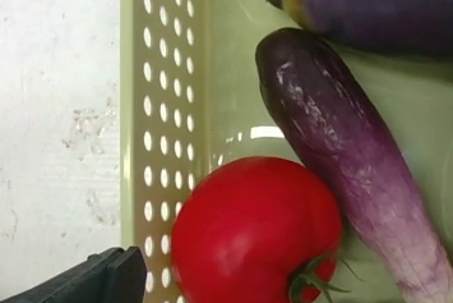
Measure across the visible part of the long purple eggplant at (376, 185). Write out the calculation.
Real span ≈ 3.5 cm
Edge pixels: (343, 208), (406, 165)
Span in pixels = √((406 - 343)² + (208 - 165)²) = 76 px
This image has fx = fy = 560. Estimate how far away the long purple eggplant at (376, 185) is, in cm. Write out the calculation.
Depth = focal length × real span / span in pixels = 560 × 3.5 / 76 = 25.8 cm
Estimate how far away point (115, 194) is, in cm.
31.0
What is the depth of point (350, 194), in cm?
25.0
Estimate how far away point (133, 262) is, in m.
0.14
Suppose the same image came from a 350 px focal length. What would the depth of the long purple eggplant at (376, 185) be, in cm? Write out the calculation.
Depth = focal length × real span / span in pixels = 350 × 3.5 / 76 = 16.1 cm
